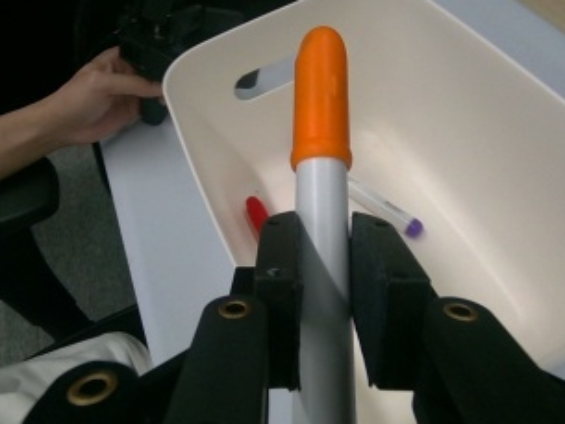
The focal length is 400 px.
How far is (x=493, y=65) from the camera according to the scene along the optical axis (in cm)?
23.6

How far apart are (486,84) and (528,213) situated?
0.089m

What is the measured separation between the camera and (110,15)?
0.382 meters

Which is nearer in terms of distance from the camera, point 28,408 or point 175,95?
point 175,95

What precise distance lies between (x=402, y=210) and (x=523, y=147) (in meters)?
0.112

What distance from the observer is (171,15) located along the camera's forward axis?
1.254ft

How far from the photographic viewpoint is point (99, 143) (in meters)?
0.462

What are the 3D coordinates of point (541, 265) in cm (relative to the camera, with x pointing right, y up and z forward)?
(17.4, -3.6, 26.8)

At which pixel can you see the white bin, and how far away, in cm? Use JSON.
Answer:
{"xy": [541, 204], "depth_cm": 25.0}

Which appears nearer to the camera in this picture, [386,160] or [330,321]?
[330,321]

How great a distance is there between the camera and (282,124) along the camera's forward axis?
35.6 cm

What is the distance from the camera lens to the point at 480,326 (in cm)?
6.4

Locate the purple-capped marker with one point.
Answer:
(386, 213)

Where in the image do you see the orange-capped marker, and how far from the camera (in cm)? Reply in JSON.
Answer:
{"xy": [321, 178], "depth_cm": 11.2}

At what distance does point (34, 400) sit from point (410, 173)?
1.306 feet

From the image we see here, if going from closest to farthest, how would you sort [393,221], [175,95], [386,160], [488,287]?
[175,95] < [488,287] < [393,221] < [386,160]

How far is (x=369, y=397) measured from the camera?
27.1 cm

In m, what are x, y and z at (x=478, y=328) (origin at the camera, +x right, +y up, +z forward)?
(0.031, -0.019, 0.063)

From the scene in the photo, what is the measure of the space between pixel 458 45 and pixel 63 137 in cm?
35.9

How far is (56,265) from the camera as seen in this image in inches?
47.61
